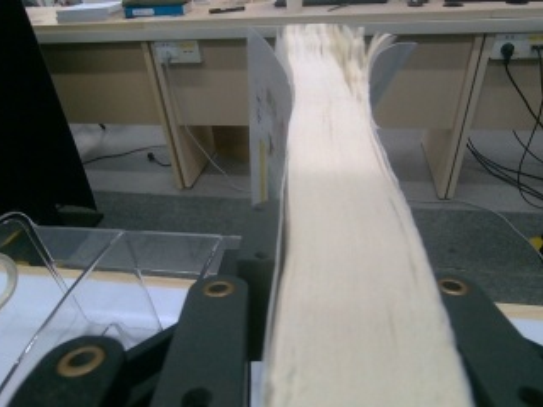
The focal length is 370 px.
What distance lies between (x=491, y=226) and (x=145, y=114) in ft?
4.95

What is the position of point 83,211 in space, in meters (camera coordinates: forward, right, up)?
(1.558, -0.782, -0.032)

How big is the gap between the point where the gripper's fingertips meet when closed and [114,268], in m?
0.21

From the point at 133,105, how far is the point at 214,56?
0.44 metres

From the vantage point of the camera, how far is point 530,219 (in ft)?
4.80

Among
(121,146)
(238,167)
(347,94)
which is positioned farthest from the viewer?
(121,146)

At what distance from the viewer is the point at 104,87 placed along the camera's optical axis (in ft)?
5.11

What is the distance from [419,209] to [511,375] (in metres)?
1.62

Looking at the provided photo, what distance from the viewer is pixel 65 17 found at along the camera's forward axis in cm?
147.9

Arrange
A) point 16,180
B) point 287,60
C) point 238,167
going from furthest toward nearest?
1. point 238,167
2. point 16,180
3. point 287,60

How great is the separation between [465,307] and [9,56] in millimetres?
1400

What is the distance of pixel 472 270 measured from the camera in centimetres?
126.6

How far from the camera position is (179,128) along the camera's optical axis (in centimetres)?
164.5

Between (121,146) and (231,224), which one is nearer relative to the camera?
(231,224)

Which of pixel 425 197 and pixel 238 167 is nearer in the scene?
pixel 425 197

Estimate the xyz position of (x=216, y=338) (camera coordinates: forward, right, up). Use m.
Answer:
(0.060, -0.009, -0.022)

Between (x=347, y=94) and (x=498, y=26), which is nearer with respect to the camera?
(x=347, y=94)

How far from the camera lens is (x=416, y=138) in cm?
208.5

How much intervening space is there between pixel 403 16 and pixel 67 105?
1419 millimetres

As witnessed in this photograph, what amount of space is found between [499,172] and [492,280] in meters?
0.73

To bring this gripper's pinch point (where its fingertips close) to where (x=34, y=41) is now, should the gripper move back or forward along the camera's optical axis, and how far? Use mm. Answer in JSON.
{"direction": "forward", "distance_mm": 972}

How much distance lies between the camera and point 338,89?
0.14 m

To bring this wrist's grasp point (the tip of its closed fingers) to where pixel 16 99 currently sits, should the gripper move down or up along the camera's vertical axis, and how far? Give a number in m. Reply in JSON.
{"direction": "up", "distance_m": 0.338}

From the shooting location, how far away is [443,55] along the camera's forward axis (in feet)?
4.11

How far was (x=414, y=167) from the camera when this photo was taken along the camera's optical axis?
72.20 inches

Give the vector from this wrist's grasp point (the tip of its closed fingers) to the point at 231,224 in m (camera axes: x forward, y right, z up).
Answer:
(1.452, -0.179, -0.083)

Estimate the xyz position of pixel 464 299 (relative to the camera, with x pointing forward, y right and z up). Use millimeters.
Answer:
(69, 37, -18)
